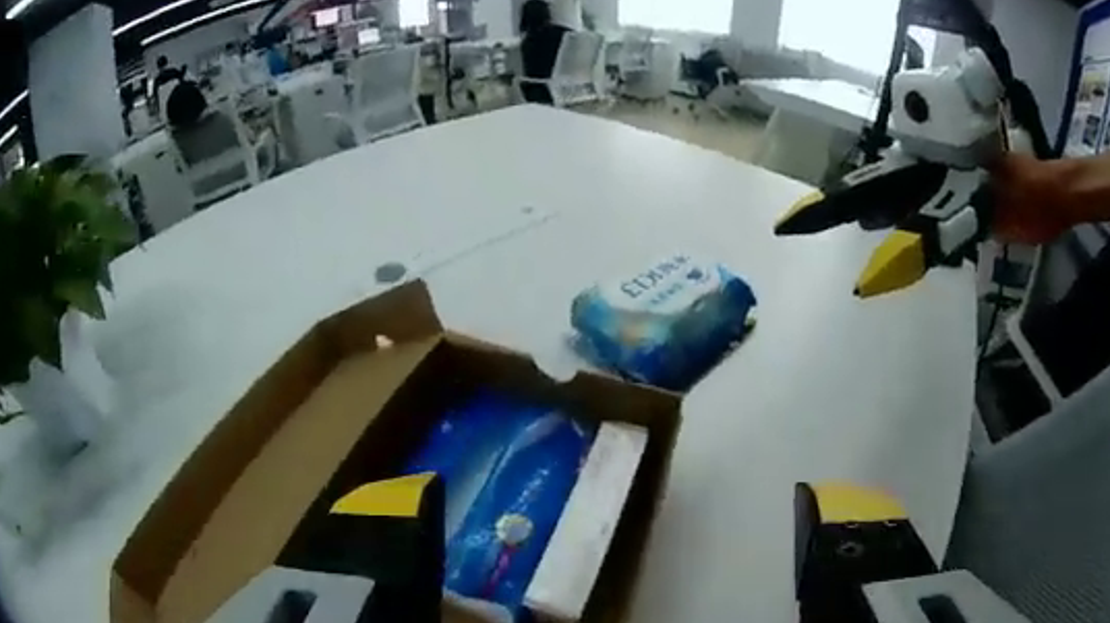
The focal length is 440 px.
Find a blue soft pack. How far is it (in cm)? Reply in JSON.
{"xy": [661, 325], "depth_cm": 32.4}
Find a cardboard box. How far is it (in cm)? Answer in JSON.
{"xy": [357, 390], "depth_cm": 25.0}
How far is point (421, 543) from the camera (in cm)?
7.4
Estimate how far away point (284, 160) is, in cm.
221.3
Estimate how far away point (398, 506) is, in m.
0.08
